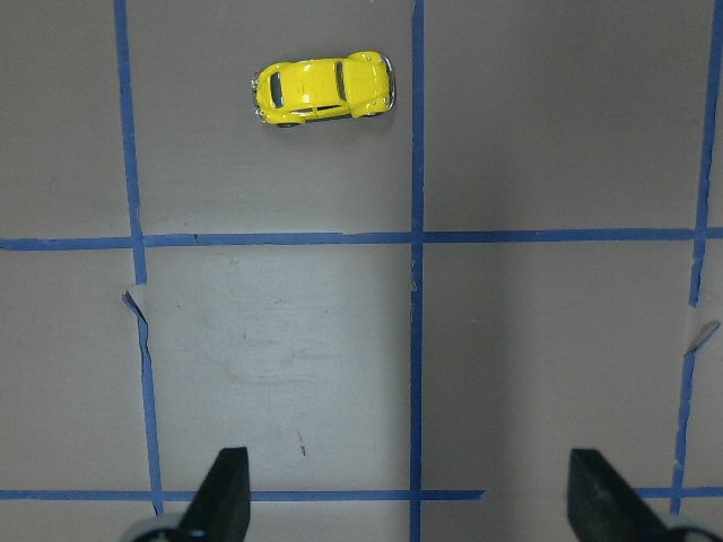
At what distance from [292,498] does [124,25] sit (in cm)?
43.6

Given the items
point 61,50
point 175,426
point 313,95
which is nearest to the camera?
point 313,95

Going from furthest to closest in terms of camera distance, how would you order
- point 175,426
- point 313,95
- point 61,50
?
point 175,426 → point 61,50 → point 313,95

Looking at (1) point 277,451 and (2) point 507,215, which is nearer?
(2) point 507,215

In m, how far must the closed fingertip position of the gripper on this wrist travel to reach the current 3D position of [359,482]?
0.352

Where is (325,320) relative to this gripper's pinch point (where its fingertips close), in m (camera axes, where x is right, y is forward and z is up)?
(-0.048, 0.300, 0.014)

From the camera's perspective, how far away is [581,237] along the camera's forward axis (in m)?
0.447

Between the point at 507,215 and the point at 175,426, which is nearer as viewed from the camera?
the point at 507,215

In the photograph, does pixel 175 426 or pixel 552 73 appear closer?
pixel 552 73

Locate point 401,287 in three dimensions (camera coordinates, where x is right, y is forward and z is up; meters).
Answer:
(0.031, 0.455, -0.015)

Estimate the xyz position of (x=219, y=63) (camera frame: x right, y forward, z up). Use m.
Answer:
(-0.120, 0.428, 0.169)

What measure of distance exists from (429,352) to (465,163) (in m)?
0.168

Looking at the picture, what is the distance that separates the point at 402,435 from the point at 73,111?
398 mm

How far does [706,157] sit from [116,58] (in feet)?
1.626

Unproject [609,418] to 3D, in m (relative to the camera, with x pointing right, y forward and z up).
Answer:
(0.220, 0.472, -0.134)

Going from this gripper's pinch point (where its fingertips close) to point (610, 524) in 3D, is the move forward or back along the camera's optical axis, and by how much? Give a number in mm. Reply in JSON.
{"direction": "back", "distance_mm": 40}

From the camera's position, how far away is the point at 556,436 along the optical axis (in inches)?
18.70

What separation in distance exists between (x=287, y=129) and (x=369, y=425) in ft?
0.888

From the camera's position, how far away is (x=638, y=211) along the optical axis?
443 millimetres

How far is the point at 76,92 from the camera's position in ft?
1.414

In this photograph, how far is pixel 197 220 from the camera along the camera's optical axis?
0.448 metres

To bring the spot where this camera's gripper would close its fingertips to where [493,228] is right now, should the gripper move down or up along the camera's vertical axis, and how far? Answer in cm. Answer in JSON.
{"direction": "up", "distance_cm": 9.4}

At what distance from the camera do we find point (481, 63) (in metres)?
0.426

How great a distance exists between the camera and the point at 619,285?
17.84 inches

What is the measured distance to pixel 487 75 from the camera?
427 millimetres

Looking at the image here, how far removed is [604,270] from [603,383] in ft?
0.336

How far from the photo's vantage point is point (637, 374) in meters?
0.465
